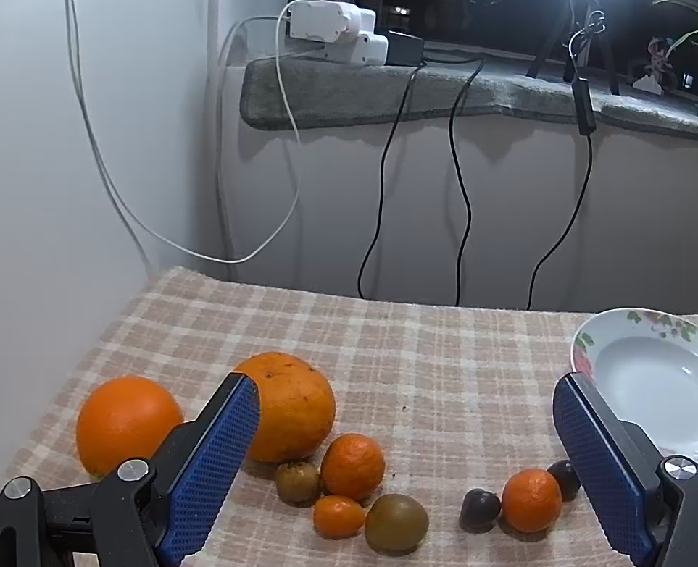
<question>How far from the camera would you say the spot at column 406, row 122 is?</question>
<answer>50.2 centimetres</answer>
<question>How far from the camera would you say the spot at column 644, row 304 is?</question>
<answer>57.7 centimetres</answer>
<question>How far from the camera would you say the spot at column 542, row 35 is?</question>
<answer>105.1 centimetres</answer>
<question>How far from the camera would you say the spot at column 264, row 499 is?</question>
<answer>24.2 centimetres</answer>
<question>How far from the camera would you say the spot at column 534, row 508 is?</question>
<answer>20.3 centimetres</answer>
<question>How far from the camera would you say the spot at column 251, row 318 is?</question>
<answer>39.0 centimetres</answer>
